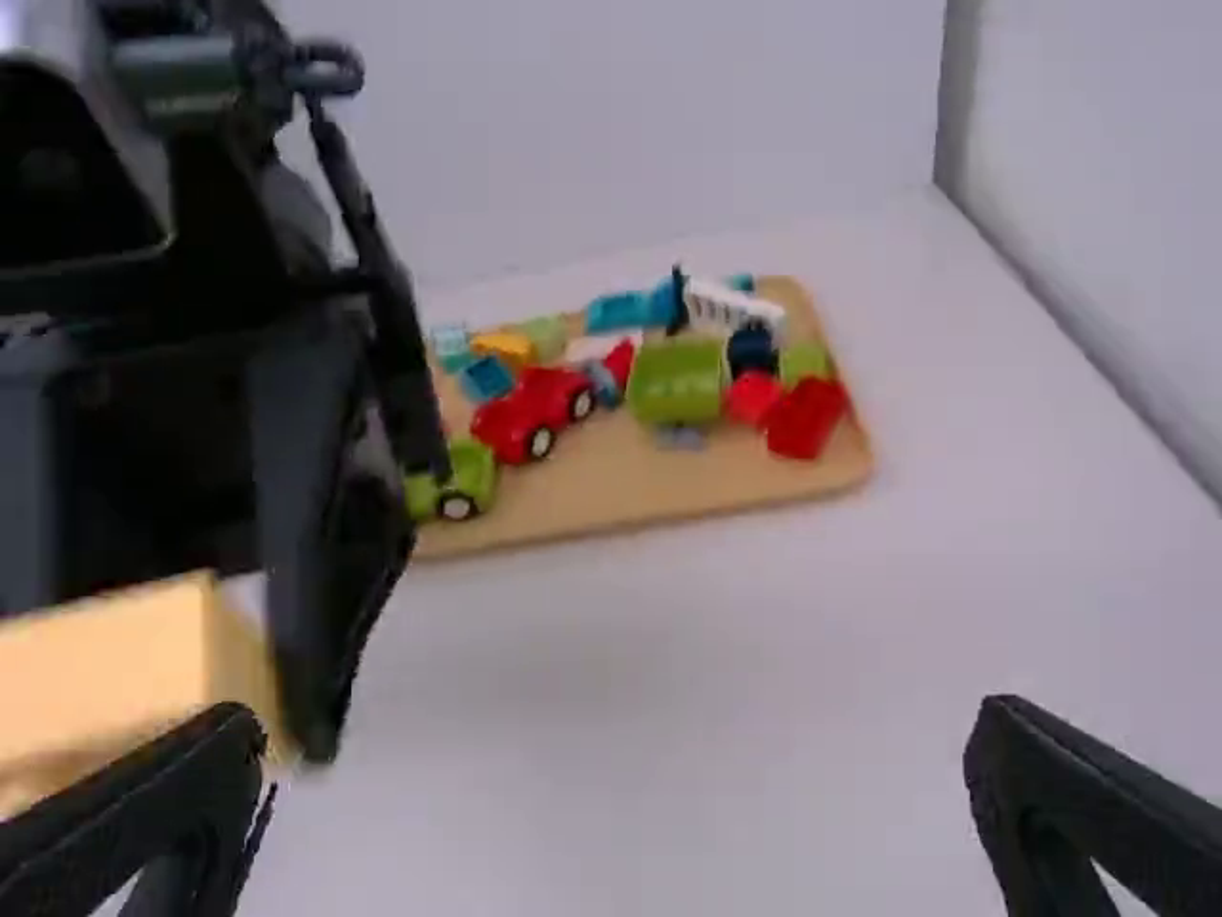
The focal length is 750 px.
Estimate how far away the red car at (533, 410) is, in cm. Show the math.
Real size ≈ 8.9 cm
Opposite edges: (494, 449), (576, 371)
Size in the image = √((576 − 494)² + (449 − 371)²) = 113 px
Depth = focal length × real size ÷ size in the image = 750 × 8.9 ÷ 113 = 59.1 cm
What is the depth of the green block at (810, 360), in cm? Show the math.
Real size ≈ 3.6 cm
Opposite edges: (780, 369), (828, 356)
Size in the image = √((828 − 780)² + (369 − 356)²) = 50 px
Depth = focal length × real size ÷ size in the image = 750 × 3.6 ÷ 50 = 54.0 cm
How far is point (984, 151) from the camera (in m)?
0.682
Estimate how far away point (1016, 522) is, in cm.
43.6
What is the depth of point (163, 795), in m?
0.075
